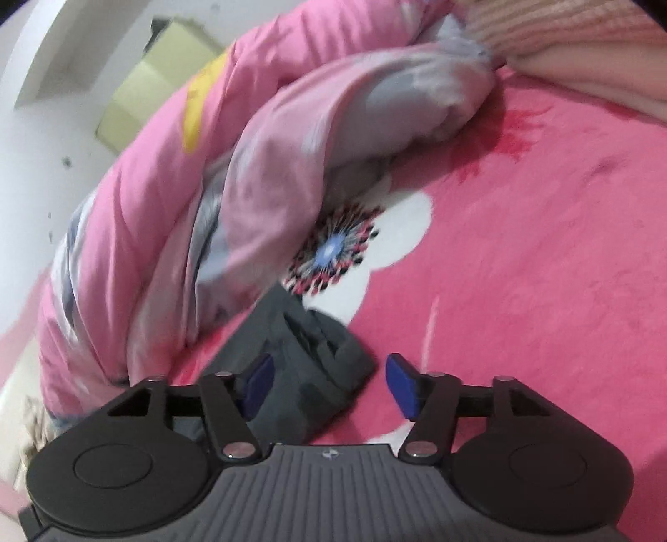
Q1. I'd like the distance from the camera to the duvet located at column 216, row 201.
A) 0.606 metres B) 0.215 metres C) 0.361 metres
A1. C)

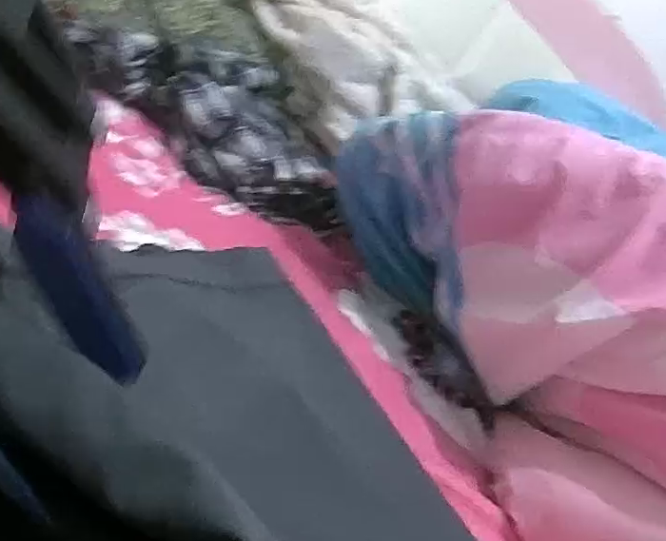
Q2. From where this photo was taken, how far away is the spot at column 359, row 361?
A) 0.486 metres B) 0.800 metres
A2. A)

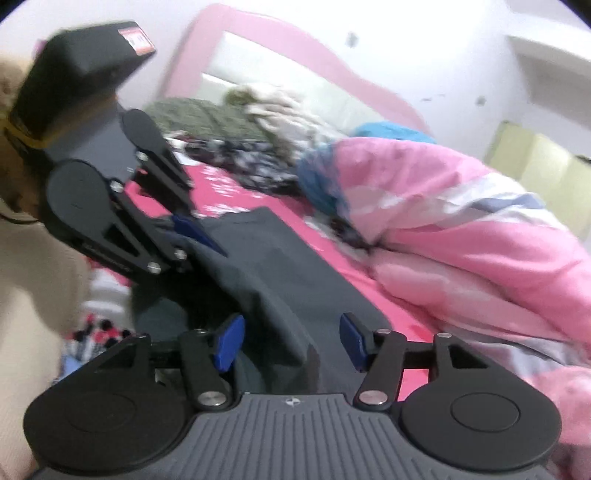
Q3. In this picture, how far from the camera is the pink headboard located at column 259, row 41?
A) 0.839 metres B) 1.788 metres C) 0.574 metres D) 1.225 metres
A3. A)

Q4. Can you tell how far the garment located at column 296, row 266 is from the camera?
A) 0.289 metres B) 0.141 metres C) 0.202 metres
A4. A)

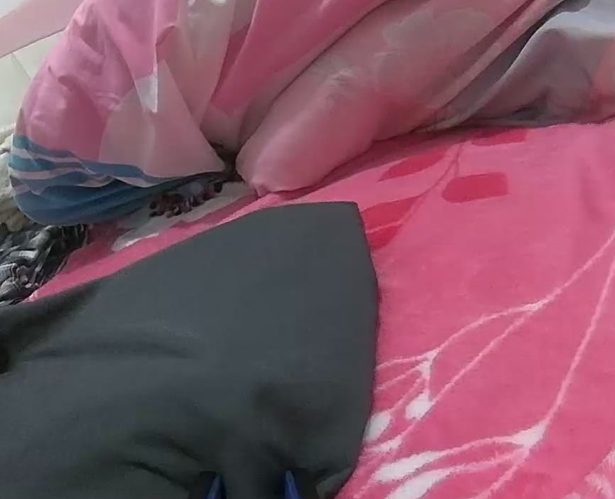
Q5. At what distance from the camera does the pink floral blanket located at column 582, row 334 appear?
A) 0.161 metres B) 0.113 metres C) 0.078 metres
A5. A)

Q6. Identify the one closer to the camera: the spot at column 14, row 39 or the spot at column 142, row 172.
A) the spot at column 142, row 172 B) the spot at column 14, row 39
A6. A)

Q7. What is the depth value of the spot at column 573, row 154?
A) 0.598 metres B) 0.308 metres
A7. B)

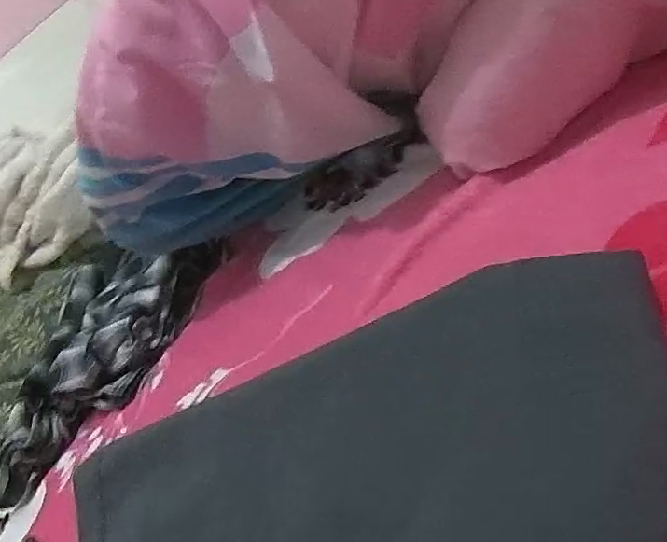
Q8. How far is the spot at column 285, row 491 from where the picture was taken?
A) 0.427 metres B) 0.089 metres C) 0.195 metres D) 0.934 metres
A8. C)

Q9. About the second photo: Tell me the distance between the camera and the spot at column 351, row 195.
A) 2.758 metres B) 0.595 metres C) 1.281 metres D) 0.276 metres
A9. B)

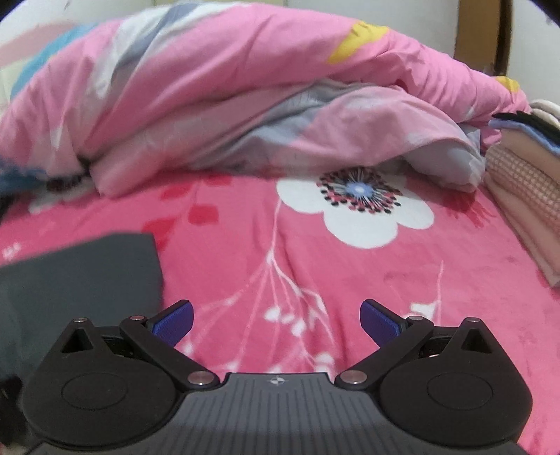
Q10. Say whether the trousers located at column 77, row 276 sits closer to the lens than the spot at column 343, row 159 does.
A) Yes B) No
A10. A)

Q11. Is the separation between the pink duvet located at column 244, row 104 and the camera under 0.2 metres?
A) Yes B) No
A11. B)

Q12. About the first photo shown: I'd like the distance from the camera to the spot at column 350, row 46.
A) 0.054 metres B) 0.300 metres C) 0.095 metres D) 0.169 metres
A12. B)

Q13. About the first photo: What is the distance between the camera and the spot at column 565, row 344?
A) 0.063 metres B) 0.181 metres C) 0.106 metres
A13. C)

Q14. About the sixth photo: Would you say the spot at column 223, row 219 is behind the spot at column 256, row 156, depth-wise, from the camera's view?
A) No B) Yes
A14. A)

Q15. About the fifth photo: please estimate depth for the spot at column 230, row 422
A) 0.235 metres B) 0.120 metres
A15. A)

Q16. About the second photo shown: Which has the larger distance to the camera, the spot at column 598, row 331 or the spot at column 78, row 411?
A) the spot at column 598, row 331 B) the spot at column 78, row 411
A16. A)

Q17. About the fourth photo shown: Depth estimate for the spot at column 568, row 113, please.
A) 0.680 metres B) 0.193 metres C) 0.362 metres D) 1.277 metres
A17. C)

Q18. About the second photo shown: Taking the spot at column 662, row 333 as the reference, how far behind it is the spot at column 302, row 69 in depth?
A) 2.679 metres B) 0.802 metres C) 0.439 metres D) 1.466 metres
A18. C)

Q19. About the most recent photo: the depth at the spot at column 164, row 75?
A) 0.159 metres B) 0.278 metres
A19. B)

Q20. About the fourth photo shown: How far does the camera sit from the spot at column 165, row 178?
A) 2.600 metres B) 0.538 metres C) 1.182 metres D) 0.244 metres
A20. B)

